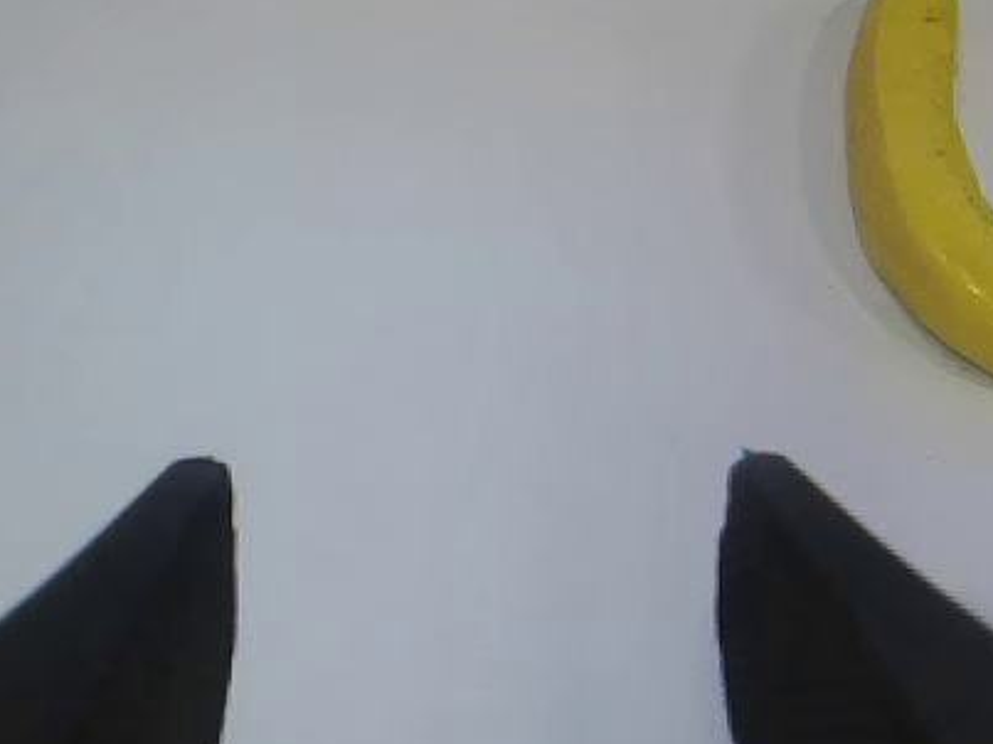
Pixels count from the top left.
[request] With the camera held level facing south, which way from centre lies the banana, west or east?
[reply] West.
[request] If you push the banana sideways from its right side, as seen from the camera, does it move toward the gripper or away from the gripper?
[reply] Toward the gripper.
